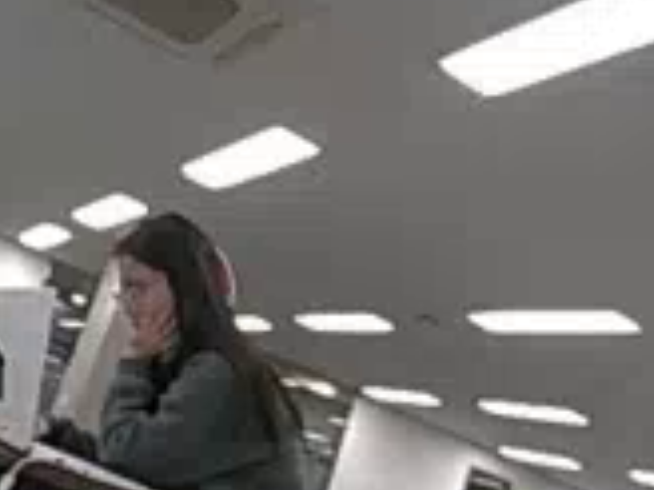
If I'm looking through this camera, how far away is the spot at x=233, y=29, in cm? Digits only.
349.6
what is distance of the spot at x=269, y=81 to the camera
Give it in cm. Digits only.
384.5
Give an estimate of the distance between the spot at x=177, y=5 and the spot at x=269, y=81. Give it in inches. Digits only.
22.9
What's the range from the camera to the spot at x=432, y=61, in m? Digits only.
3.342
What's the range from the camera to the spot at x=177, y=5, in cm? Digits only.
343.7
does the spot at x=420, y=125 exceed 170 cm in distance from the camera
yep
